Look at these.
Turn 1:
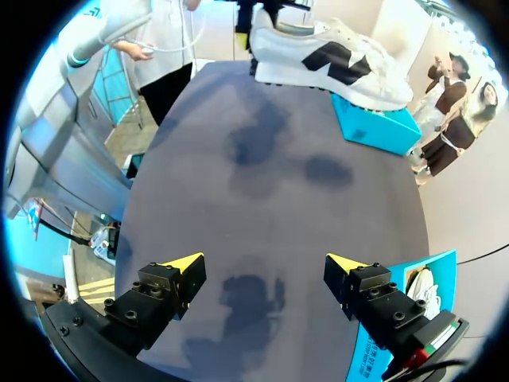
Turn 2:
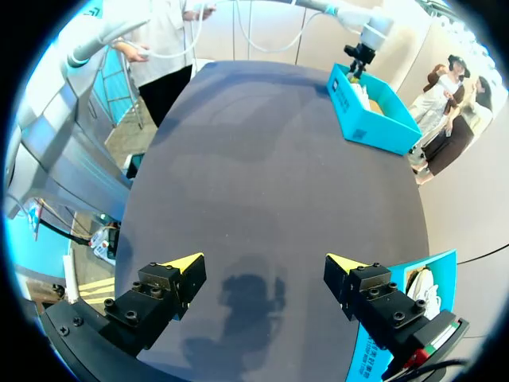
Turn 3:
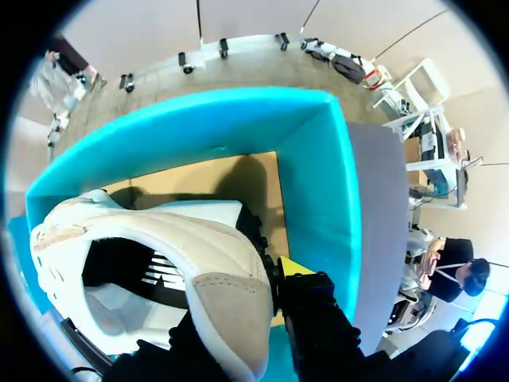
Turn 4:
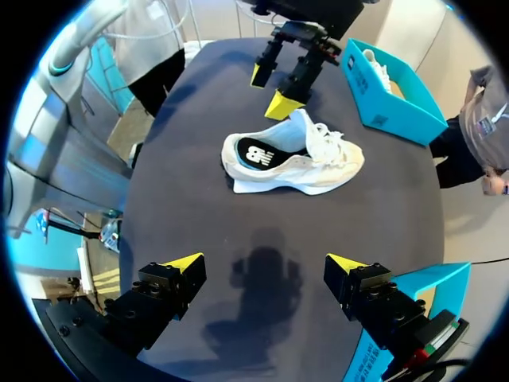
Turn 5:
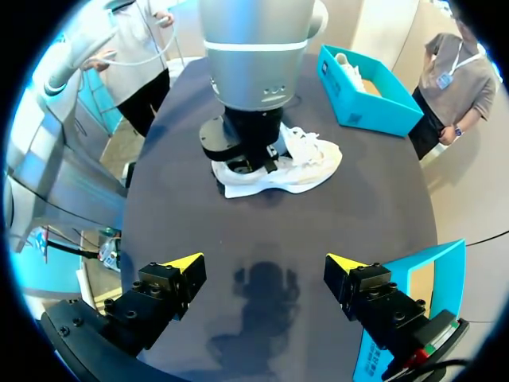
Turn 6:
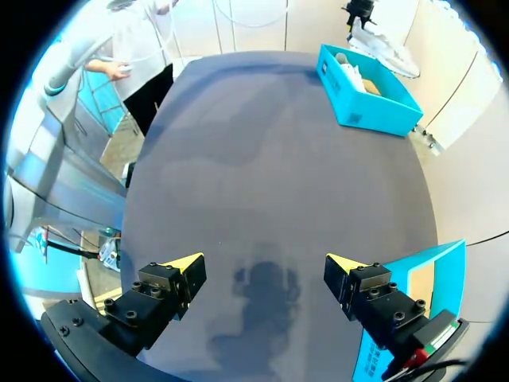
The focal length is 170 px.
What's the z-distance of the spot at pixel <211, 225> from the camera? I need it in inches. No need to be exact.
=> 14 inches
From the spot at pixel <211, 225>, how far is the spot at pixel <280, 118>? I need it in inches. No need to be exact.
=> 14 inches
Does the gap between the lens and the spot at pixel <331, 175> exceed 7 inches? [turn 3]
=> no
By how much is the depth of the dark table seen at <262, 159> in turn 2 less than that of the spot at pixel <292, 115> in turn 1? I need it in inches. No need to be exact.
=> 3 inches
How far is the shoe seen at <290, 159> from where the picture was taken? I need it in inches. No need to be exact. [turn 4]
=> 9 inches
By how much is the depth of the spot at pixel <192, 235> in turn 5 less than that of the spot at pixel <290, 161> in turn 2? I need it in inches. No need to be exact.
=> 4 inches
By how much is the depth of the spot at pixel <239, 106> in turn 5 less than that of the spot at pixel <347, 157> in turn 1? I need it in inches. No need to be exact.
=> 12 inches
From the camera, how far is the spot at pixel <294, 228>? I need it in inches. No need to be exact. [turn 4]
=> 13 inches
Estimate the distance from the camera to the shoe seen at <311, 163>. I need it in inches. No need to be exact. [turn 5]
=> 13 inches
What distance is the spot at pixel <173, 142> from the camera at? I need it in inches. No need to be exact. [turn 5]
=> 17 inches
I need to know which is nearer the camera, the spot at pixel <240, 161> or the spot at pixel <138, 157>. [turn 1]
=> the spot at pixel <240, 161>
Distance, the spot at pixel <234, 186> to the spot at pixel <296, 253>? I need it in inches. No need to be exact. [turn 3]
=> 5 inches
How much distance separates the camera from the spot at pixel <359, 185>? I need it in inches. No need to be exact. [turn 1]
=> 17 inches
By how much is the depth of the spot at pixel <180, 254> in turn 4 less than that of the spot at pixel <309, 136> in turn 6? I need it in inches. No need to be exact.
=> 5 inches
